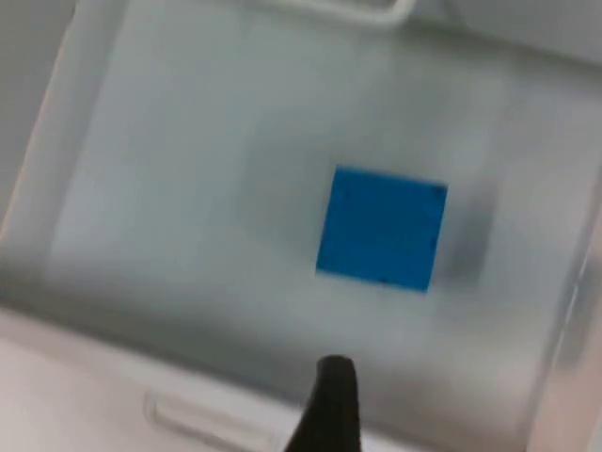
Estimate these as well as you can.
- farther item, the spot at (477, 75) vs the spot at (355, 386): spot at (477, 75)
- depth to the spot at (543, 433) (mm): 293
- the spot at (345, 105) range from camera (mm): 330
- the spot at (283, 221) z-depth (mm): 321
- 3D dist the spot at (457, 50) to the spot at (477, 75) (mm): 17
- the spot at (457, 50) depth (from camera) (mm): 289
- distance from camera to the spot at (40, 268) (mm): 324
- distance the spot at (543, 433) to the spot at (355, 386) (mm): 236
